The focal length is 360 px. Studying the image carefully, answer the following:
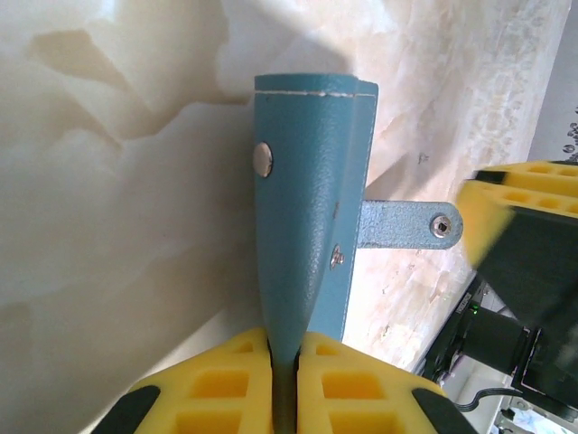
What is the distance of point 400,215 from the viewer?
5.07 inches

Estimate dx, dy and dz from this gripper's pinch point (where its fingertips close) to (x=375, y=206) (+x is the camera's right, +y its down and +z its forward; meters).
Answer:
(0.032, -0.039, 0.033)

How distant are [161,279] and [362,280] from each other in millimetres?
117

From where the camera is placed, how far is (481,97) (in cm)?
25.2

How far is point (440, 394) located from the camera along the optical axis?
6.1 cm

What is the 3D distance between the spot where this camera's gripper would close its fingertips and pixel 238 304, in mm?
23

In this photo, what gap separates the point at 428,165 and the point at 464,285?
26.1 cm

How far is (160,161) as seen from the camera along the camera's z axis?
7.7 cm

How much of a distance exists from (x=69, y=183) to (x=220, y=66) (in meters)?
0.042

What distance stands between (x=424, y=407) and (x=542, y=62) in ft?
1.592

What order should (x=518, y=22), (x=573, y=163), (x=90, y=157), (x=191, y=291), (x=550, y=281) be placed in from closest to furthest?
(x=90, y=157), (x=191, y=291), (x=550, y=281), (x=573, y=163), (x=518, y=22)

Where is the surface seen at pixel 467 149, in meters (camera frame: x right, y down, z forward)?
(0.137, -0.052, 0.261)

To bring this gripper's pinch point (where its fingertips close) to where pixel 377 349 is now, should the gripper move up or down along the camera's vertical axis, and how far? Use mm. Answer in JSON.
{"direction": "down", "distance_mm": 49}

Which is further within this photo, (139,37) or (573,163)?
(573,163)

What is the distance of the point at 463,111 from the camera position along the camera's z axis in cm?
23.0

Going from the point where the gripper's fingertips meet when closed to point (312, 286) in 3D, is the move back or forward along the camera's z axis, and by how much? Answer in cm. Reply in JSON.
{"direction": "back", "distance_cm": 2.0}

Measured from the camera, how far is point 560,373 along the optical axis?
33.9 centimetres

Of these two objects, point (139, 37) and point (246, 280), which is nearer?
point (139, 37)

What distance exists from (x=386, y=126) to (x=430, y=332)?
0.847 ft

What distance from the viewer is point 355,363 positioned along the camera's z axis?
0.236ft

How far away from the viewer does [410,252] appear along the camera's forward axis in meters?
0.224

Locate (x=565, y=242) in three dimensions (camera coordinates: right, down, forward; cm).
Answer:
(10.8, 0.9, 13.4)

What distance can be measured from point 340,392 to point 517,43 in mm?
334

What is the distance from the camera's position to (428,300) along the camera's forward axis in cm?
29.8

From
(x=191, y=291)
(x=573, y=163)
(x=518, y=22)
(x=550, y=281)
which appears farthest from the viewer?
(x=518, y=22)

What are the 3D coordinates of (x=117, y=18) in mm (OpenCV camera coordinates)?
(-29, -36, 63)

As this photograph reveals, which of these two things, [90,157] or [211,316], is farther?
[211,316]
